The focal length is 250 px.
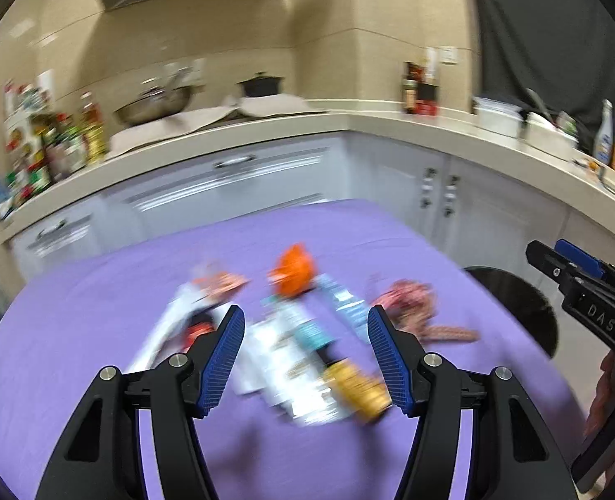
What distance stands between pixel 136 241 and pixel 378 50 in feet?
3.75

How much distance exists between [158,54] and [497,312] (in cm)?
141.0

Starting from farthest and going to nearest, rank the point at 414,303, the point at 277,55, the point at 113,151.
the point at 277,55
the point at 113,151
the point at 414,303

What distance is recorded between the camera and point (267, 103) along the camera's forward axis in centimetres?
78.0

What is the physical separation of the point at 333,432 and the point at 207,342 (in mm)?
122

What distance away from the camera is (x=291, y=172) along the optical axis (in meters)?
0.80

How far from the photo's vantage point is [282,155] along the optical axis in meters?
0.76

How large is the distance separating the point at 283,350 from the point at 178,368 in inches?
5.43

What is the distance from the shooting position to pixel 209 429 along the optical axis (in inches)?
5.62

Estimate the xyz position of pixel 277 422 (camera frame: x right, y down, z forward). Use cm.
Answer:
(-2.1, 12.3, 15.1)

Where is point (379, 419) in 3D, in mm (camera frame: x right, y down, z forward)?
(51, 121, 147)

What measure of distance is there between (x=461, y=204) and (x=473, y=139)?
7.10 inches

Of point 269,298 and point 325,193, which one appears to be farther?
point 325,193

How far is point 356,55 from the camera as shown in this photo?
76.9 cm

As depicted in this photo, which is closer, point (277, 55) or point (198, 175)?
point (198, 175)

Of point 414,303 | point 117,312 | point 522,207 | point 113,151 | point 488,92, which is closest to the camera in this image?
point 414,303

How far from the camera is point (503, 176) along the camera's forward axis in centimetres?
43.4

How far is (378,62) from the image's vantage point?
81.7cm

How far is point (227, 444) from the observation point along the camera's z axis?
0.439ft

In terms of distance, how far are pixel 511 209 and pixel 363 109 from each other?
0.69m

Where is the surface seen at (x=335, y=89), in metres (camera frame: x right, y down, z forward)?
(0.122, -0.694, 0.947)

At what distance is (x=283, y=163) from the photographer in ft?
2.55
